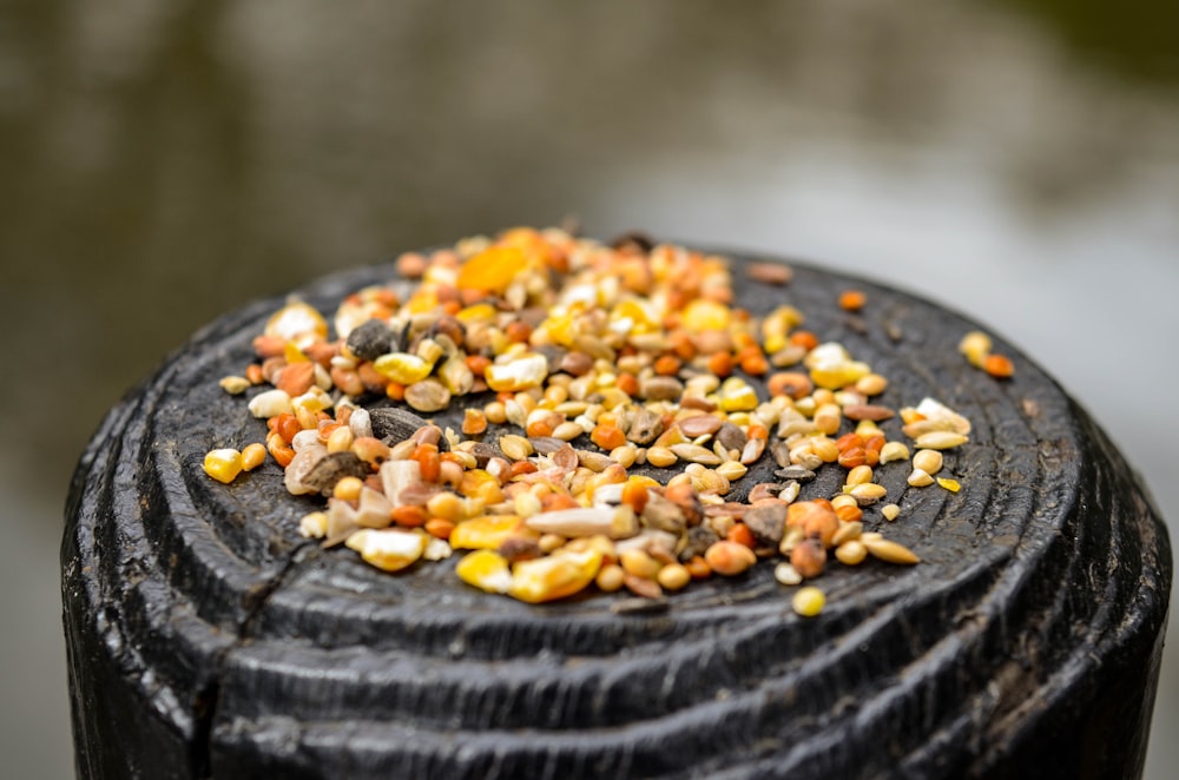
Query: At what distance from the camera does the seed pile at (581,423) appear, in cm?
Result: It's 18.8 cm away.
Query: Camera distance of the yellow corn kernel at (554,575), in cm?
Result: About 15.7 cm.
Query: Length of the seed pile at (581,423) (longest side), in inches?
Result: Best guess, 3.3 in.
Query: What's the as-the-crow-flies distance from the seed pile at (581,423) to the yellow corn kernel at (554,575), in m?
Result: Estimated: 0.034 m.
